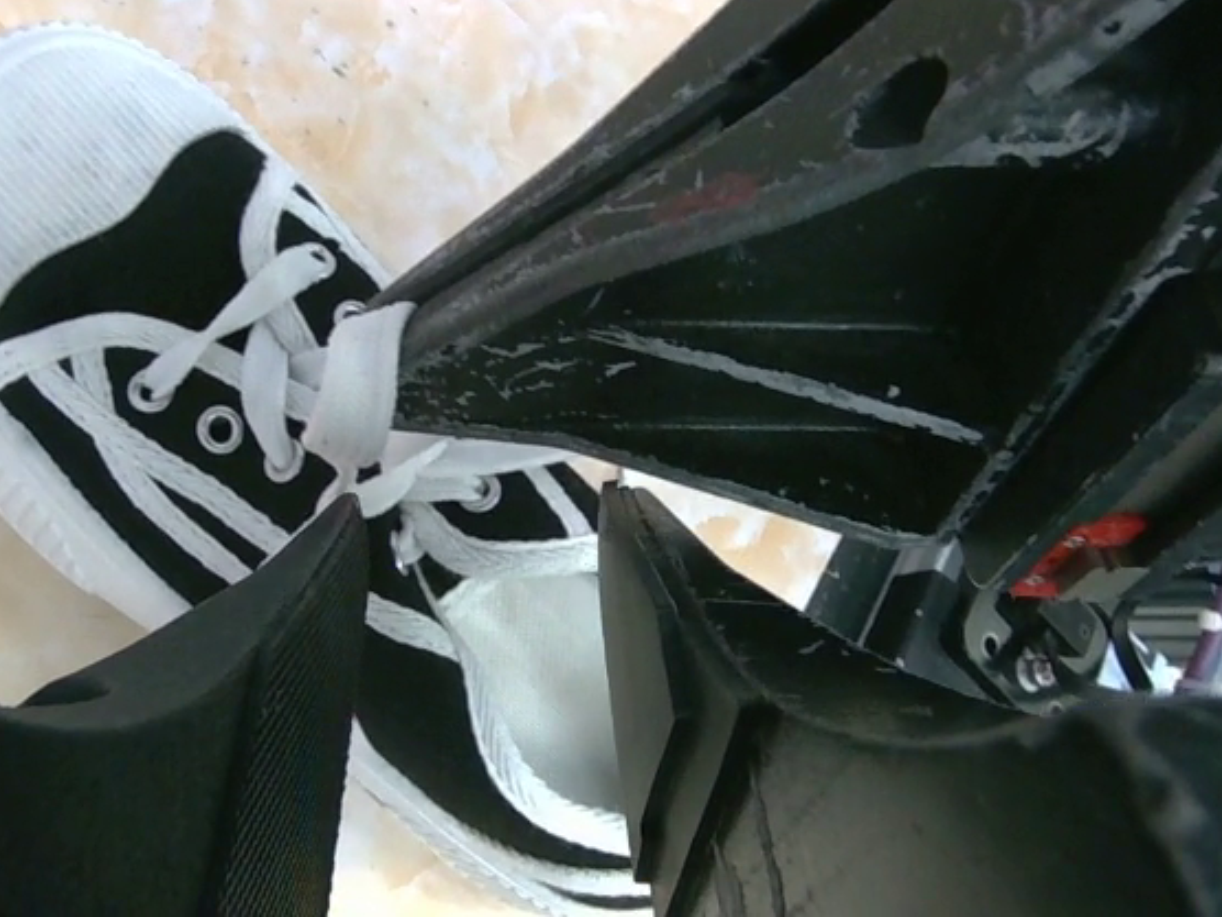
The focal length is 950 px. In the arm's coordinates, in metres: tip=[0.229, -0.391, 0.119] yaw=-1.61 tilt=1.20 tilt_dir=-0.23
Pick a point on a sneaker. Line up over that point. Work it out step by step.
Sneaker: at (119, 278)
Spot straight below the gripper: (416, 537)
Error right in the image ≈ -0.055 m
Error up in the image ≈ 0.050 m
Image right, in the arm's axes = (cos(yaw), sin(yaw)) = (cos(-1.61), sin(-1.61)) = (-0.039, -0.999)
Image up, in the arm's axes = (-sin(yaw), cos(yaw)) = (0.999, -0.039)
Move = error right × image right + error up × image up = -0.055 × (-0.039, -0.999) + 0.050 × (0.999, -0.039) = (0.052, 0.053) m
New position = tip + move = (0.229, -0.391) + (0.052, 0.053) = (0.281, -0.338) m
Length of the move = √(0.052² + 0.053²) = 0.074 m
Lined up to begin with (within 0.02 m)? 0.074 ≥ 0.02, so no
